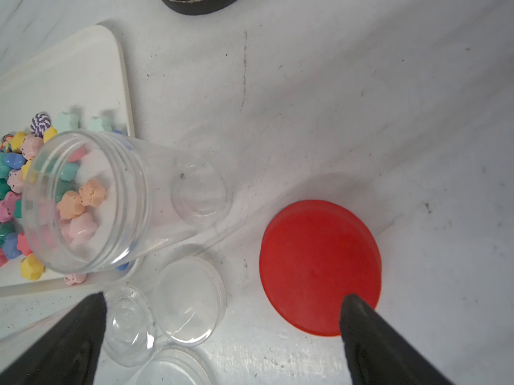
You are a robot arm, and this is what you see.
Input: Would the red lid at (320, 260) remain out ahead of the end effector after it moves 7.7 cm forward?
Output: No.
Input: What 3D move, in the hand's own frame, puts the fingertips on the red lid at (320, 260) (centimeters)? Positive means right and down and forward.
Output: [5.4, 2.7, 4.7]
